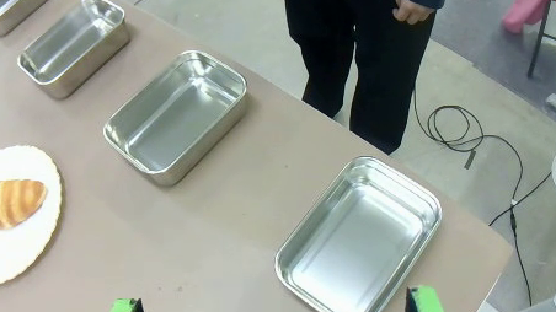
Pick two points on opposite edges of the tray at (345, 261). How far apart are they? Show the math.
Real size ≈ 13.6 cm
Edges: (314, 207), (405, 275)
Apparent size = √((405 − 314)² + (275 − 207)²) = 114 px
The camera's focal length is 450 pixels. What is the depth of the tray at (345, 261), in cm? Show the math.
Depth = focal length × real size / apparent size = 450 × 13.6 / 114 = 53.7 cm
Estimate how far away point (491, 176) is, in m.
1.51
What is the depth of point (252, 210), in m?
0.56
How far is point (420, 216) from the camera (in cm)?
52.0
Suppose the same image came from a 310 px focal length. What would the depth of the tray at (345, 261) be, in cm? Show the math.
Depth = focal length × real size / apparent size = 310 × 13.6 / 114 = 37.0 cm
